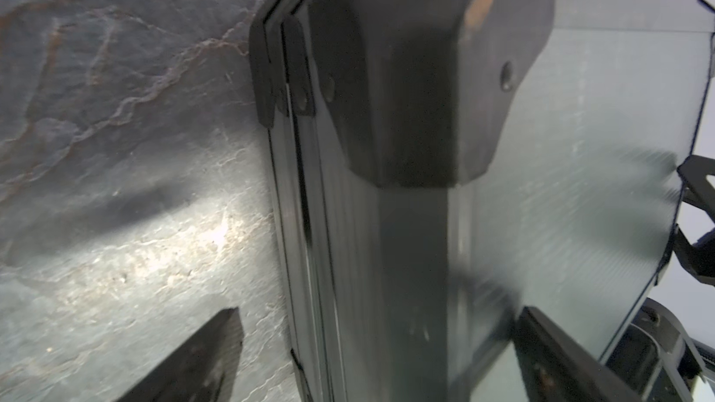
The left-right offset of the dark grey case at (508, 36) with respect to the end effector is 1.1 in to the right.
